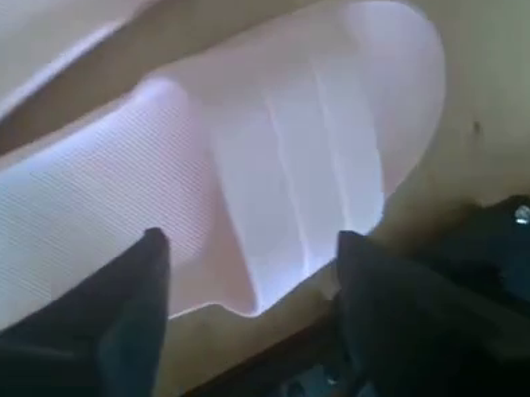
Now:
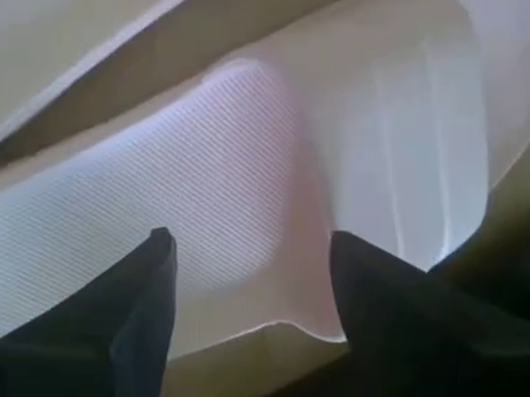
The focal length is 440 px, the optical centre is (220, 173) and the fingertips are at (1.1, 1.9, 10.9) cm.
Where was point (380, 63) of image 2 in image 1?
[272, 85]
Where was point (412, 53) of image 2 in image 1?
[300, 76]
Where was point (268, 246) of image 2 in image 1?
[196, 239]
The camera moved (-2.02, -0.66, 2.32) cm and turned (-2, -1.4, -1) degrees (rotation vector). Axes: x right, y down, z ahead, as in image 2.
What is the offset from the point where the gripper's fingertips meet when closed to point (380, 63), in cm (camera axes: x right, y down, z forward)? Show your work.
Same point in image 1: (272, 85)
Lens distortion: small
Without the rotation = (272, 85) rotated by (2, 1.4, 1) degrees = (285, 70)
Disparity in x = 285 − 380 = -95 px
Pixels from centre = 285 − 220 = 65 px
Depth = (focal length × move right − pixels from centre × move ahead) ÷ disparity = (440 × (-2.02) − 65 × 2.32) ÷ (-95) = (-888.8 − 150.8) ÷ (-95) = -1039.6 ÷ (-95) = 10.9 cm
Right of the camera = (x − centre x) × depth ÷ focal length = (380 − 220) × 10.9 ÷ 440 = 4.0 cm
Down from the camera = (y − centre y) × depth ÷ focal length = (63 − 173) × 10.9 ÷ 440 = -2.7 cm
From the fingertips = (right, down, depth) − fingertips = (4.0, -2.7, 10.9) − (1.1, 1.9, 10.9) = (2.9, -4.6, 0.0) cm
Between the fingers? no
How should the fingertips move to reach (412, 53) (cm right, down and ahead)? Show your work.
Same point in image 1: (300, 76)
Lens distortion: small
Without the rotation = (300, 76) rotated by (2, 1.4, 1) degrees = (314, 61)
Disparity in x = 314 − 412 = -98 px
Pixels from centre = 314 − 220 = 94 px
Depth = (focal length × move right − pixels from centre × move ahead) ÷ disparity = (440 × (-2.02) − 94 × 2.32) ÷ (-98) = (-888.8 − 218.08) ÷ (-98) = -1106.88 ÷ (-98) = 11.3 cm
Right of the camera = (x − centre x) × depth ÷ focal length = (412 − 220) × 11.3 ÷ 440 = 4.9 cm
Down from the camera = (y − centre y) × depth ÷ focal length = (53 − 173) × 11.3 ÷ 440 = -3.1 cm
From the fingertips = (right, down, depth) − fingertips = (4.9, -3.1, 11.3) − (1.1, 1.9, 10.9) = (3.8, -5.0, 0.4) cm
Between the fingers? no
